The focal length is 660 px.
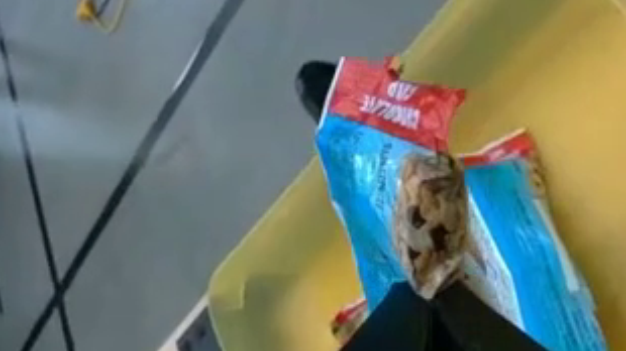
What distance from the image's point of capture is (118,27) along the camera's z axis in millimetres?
2635

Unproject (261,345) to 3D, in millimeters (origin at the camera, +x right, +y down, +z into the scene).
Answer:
(-29, 100, 382)

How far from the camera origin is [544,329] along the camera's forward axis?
25.5 centimetres

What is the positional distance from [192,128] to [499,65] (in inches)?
75.90

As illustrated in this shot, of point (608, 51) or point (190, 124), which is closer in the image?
point (608, 51)

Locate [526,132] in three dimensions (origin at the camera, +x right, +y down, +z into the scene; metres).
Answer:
(0.096, -0.020, 0.289)

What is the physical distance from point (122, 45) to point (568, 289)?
2.54 m

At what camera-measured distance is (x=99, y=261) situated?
2.65 m

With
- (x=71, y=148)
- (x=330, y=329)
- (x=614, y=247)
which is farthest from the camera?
(x=71, y=148)

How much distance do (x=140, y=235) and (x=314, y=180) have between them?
7.129 ft

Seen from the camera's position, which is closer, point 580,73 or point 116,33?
point 580,73

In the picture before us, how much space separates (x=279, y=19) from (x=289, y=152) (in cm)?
37.6

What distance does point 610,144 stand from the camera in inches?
10.17

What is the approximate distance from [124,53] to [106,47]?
17.4 cm

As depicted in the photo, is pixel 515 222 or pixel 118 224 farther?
pixel 118 224

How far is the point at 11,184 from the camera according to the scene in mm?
3519

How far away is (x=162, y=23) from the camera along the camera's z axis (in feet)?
7.71

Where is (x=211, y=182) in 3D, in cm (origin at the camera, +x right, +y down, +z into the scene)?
(-30.9, 2.4, 205.9)

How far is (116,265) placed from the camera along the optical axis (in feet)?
8.32

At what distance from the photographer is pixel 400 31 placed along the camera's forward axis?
149.7 cm

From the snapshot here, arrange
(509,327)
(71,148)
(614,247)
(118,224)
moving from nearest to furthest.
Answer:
1. (509,327)
2. (614,247)
3. (118,224)
4. (71,148)

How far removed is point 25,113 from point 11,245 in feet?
2.22

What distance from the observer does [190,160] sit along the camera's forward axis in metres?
2.16
